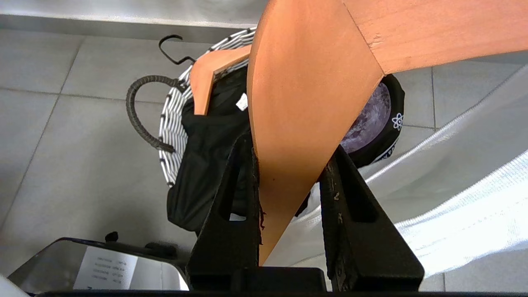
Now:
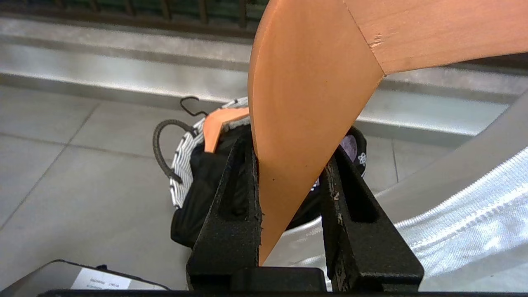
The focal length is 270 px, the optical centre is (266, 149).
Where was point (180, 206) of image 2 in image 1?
[173, 184]
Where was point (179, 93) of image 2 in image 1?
[168, 20]
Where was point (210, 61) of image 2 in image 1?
out of view
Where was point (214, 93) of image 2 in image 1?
[210, 16]
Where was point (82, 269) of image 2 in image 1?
[88, 247]
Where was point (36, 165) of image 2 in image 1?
[34, 119]
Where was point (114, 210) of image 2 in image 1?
[121, 164]
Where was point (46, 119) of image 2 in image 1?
[30, 65]
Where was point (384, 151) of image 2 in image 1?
[422, 76]
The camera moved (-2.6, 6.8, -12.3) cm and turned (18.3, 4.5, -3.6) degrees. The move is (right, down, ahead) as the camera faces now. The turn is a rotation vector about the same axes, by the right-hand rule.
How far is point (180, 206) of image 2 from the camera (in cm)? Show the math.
Same point in image 1: (173, 184)
Lens distortion: small
Without the rotation = (173, 184) rotated by (-18.3, -4.5, 3.6) degrees = (133, 274)
Disparity in y = 274 - 206 = 68 px
Pixels from centre = 274 - 149 = 125 px
Depth = (focal length * move down - pixels from centre * move ahead) / disparity = (270 * 6.8 - 125 * (-12.3)) / 68 = (1836 - (-1537.5)) / 68 = 3373.5 / 68 = 49.6 cm
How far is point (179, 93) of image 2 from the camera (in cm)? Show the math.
Same point in image 1: (168, 20)
Lens distortion: small
Without the rotation = (168, 20) rotated by (-18.3, -4.5, 3.6) degrees = (159, 107)
Disparity in x = 159 - 179 = -20 px
Pixels from centre = 159 - 266 = -107 px
Depth = (focal length * move right - pixels from centre * move ahead) / disparity = (270 * (-2.6) - (-107) * (-12.3)) / (-20) = (-702 - 1316.1) / (-20) = -2018.1 / (-20) = 100.9 cm
